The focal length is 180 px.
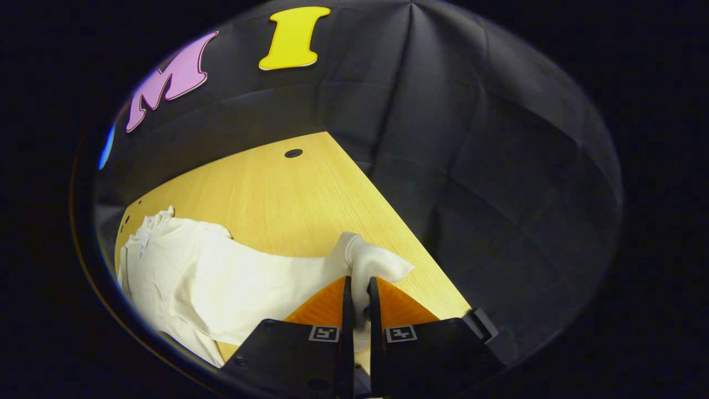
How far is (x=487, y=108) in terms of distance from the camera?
32.1 cm

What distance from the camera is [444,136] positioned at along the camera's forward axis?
457mm

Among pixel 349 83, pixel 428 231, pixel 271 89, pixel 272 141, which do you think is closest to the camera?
pixel 271 89

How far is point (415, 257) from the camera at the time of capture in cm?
23.4

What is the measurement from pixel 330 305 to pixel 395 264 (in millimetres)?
82

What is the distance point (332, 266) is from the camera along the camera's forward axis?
0.205 m

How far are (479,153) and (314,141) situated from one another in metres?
0.513

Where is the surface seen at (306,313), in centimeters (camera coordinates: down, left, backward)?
(7.1, 2.8, -8.1)

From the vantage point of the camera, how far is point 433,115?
442 millimetres

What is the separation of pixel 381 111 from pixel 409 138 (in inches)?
6.00

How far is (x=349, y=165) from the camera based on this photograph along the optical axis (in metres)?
0.424

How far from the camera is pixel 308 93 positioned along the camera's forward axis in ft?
1.463

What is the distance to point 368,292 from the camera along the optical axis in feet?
0.385

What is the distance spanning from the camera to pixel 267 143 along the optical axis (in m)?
0.543

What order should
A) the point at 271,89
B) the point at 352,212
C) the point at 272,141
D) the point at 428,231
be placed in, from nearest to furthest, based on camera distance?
the point at 352,212 < the point at 271,89 < the point at 272,141 < the point at 428,231

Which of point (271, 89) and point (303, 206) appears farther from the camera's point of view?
point (271, 89)

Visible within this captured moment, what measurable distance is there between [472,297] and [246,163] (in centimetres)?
91.9

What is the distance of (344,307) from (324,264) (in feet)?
0.428

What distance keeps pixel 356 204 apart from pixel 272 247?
0.167m

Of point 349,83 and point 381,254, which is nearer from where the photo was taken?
point 381,254

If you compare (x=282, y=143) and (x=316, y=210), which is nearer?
(x=316, y=210)

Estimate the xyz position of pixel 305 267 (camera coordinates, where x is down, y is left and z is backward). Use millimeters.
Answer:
(94, 65, -211)

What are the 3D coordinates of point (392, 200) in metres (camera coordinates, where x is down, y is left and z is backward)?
(-0.016, -0.144, -0.680)
